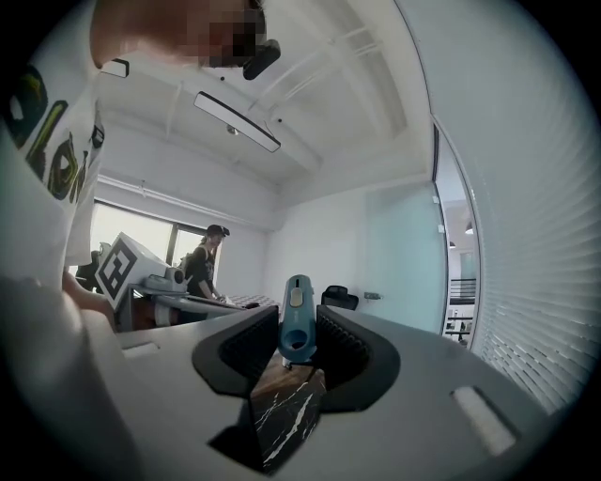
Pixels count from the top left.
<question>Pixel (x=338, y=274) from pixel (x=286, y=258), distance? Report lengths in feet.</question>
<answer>Roughly 3.9 feet.</answer>
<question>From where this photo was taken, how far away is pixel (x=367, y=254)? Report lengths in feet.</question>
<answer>Roughly 5.8 feet from the viewpoint.</answer>
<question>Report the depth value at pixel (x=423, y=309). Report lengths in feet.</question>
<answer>The depth is 3.9 feet.</answer>
